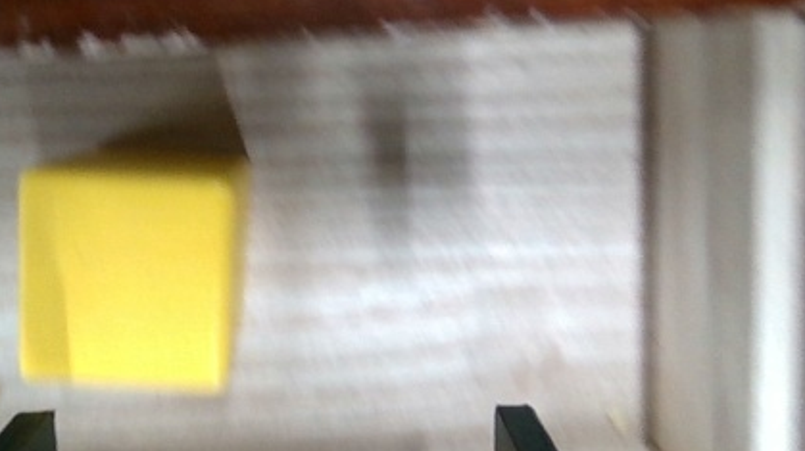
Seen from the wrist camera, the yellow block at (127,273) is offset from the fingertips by 34 millimetres left.
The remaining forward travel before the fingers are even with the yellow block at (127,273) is 10 millimetres.
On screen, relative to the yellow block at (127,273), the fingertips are lower.
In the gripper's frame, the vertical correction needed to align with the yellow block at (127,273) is 31 millimetres up.
